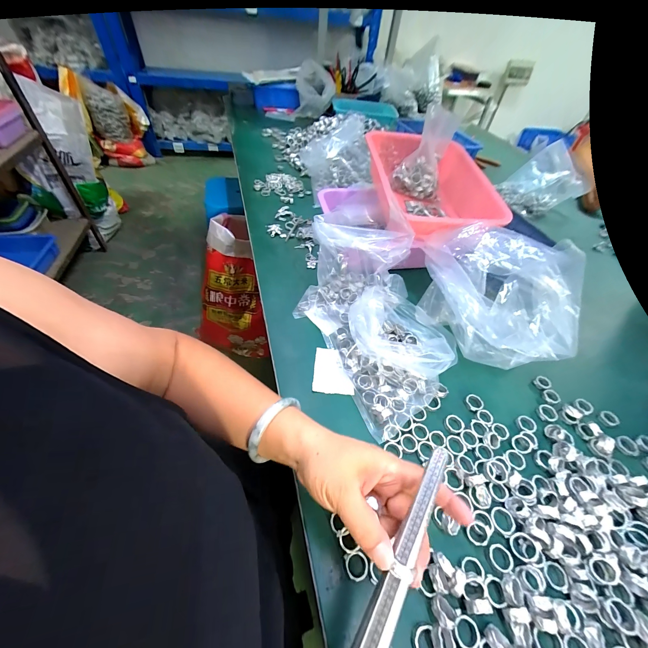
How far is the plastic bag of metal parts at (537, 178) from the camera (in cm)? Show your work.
Edges: (501, 196), (572, 157)
Actual size ≈ 22.7 cm
Size in pixels = √((572 - 501)² + (196 - 157)²) = 81 px
Focal length ≈ 270 px
Distance from the camera = focal length × actual size / size in pixels = 270 × 22.7 / 81 = 75.7 cm
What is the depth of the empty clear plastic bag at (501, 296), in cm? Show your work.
Edges: (419, 302), (580, 302)
Actual size ≈ 24.8 cm
Size in pixels = 580 - 419 = 161 px
Distance from the camera = focal length × actual size / size in pixels = 270 × 24.8 / 161 = 41.6 cm
